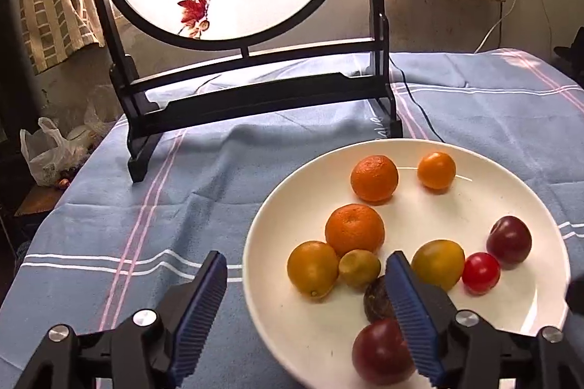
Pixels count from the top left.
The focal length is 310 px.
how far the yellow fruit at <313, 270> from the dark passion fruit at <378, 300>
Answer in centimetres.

Around 4.8cm.

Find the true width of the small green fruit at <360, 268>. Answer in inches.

My estimate is 1.1in.

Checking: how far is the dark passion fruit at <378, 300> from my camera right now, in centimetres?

About 18.5cm.

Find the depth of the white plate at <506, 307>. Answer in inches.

I'd estimate 7.2in.

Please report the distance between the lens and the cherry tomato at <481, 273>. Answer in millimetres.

I'd estimate 186mm.

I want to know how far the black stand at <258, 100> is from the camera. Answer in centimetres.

39.7cm from the camera.

